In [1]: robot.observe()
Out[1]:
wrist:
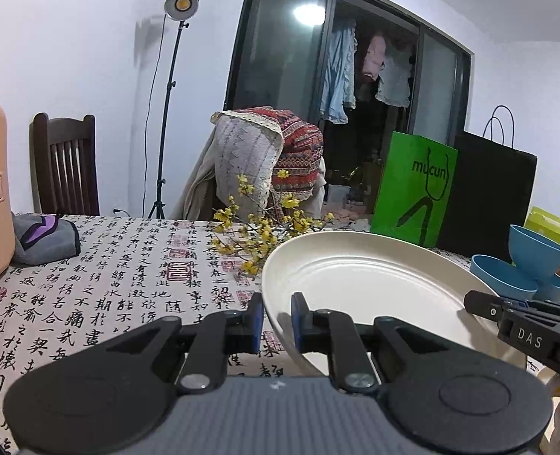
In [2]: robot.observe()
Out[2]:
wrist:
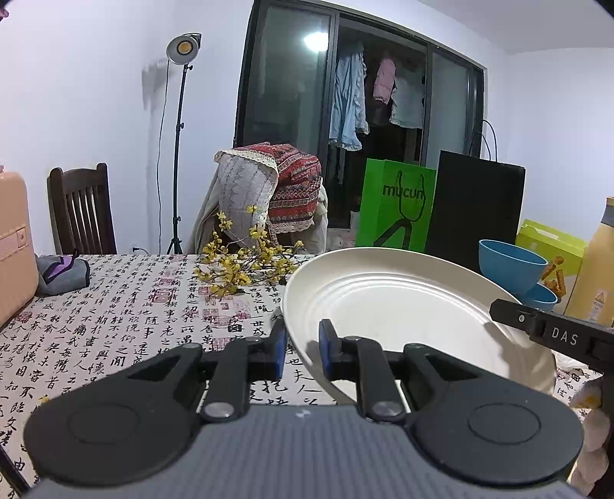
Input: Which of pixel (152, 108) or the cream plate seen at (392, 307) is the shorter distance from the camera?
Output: the cream plate seen at (392, 307)
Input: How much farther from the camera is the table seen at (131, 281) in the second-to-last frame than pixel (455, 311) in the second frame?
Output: 12.2 cm
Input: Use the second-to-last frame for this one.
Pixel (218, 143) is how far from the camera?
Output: 107.9 cm
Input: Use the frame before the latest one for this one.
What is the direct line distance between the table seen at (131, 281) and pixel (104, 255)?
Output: 9.6 cm
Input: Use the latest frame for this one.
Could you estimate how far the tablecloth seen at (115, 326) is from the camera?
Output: 36.4 cm
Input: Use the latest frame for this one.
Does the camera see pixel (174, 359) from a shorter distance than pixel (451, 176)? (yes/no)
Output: yes
